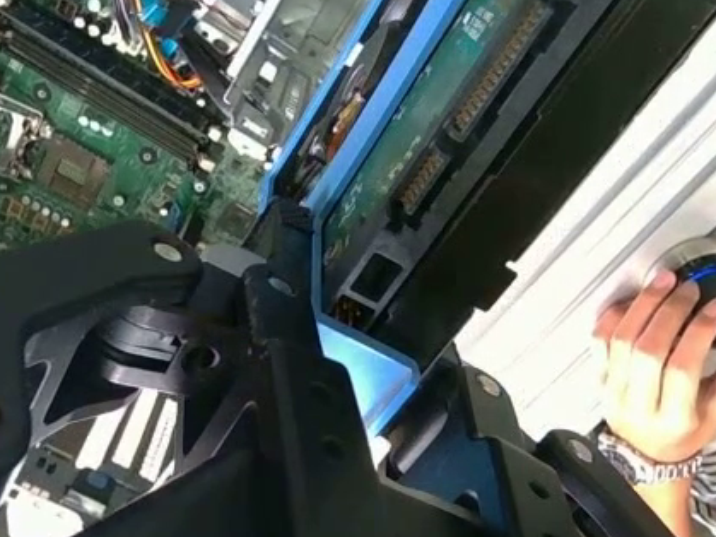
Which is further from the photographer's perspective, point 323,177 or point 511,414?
point 323,177

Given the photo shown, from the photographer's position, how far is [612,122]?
109 millimetres

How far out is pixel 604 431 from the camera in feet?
1.854

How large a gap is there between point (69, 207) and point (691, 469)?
510 millimetres

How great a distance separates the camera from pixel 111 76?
0.405 metres

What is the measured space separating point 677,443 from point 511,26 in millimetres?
469

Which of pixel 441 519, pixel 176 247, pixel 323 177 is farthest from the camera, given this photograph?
pixel 323 177

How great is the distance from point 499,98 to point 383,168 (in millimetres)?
29

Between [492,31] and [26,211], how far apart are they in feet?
1.390

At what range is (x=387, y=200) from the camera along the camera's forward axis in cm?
12.5

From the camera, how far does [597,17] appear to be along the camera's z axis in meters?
0.104

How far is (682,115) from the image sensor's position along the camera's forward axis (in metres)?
0.451

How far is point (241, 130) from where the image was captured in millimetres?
297

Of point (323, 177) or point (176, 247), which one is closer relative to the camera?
point (176, 247)

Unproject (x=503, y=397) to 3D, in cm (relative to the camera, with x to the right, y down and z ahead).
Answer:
(2.7, 2.4, 12.7)

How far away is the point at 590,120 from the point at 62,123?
1.297 feet

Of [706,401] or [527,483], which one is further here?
[706,401]

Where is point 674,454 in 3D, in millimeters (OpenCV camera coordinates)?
(236, 139, 517)

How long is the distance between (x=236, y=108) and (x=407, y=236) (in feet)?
0.623

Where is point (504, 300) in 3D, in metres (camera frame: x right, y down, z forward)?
(0.109, 0.024, 0.518)

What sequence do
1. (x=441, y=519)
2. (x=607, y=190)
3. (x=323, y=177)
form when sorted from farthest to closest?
(x=607, y=190)
(x=323, y=177)
(x=441, y=519)

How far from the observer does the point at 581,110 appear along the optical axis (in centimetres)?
10.9

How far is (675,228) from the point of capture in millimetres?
488
